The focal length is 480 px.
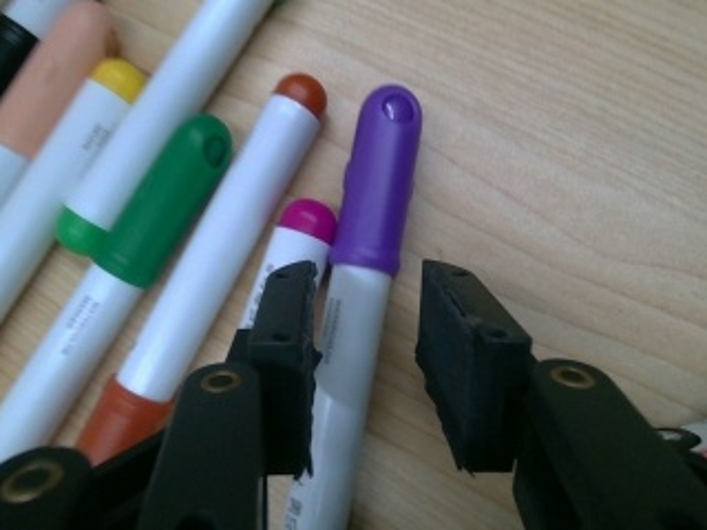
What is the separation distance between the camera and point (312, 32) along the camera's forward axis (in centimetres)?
13.8

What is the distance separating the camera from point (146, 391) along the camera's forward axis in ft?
0.365

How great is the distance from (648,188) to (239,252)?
105mm

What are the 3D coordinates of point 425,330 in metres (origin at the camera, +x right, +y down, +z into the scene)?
(0.014, 0.013, 0.099)

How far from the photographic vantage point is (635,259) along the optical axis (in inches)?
4.88

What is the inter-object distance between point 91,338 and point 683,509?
0.117m

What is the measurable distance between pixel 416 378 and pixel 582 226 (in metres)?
0.058

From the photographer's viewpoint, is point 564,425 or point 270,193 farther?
point 270,193

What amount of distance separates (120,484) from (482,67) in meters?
0.129

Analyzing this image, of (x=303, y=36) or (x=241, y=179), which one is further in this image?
(x=303, y=36)

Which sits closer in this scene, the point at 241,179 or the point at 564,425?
the point at 564,425

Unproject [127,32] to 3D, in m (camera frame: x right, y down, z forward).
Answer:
(-0.069, -0.071, 0.141)

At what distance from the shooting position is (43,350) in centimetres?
11.3

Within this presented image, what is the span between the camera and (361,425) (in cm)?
11.1

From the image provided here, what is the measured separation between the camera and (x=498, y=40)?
0.134m

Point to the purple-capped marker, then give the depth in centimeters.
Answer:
[374, 188], 11.5 centimeters

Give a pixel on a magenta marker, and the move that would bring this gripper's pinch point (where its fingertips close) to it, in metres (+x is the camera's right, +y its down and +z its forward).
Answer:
(301, 226), offset (-0.015, -0.016, 0.002)

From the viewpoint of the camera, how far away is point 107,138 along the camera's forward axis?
12.3 cm

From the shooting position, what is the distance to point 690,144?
0.419 ft
